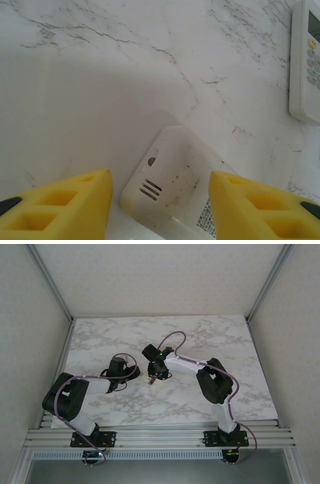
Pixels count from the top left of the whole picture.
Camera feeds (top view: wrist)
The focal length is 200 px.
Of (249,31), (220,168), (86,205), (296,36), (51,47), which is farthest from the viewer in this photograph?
(296,36)

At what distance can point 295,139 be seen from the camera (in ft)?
0.639

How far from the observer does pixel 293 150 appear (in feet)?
0.626

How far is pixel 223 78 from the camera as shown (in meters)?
0.147

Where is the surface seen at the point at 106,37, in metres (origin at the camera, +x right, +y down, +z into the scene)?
(-0.028, -0.043, 0.102)

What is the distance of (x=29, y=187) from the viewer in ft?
0.260

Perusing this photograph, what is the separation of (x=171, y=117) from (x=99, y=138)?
0.147 ft

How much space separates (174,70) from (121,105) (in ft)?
0.140

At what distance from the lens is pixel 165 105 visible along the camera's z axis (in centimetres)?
11.8

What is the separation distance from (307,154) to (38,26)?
25.4 cm

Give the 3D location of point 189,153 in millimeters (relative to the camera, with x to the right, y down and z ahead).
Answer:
(15, 17, 100)

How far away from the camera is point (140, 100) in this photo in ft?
0.358

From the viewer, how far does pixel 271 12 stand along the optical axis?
19.4cm

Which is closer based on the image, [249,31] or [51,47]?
[51,47]

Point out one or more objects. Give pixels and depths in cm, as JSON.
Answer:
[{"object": "printed label", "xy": [205, 220], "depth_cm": 10.2}, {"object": "white remote", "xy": [301, 80], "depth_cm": 18.3}]

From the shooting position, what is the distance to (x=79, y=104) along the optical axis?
9.2cm

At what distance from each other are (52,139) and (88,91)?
28 millimetres

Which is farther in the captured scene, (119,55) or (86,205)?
(119,55)
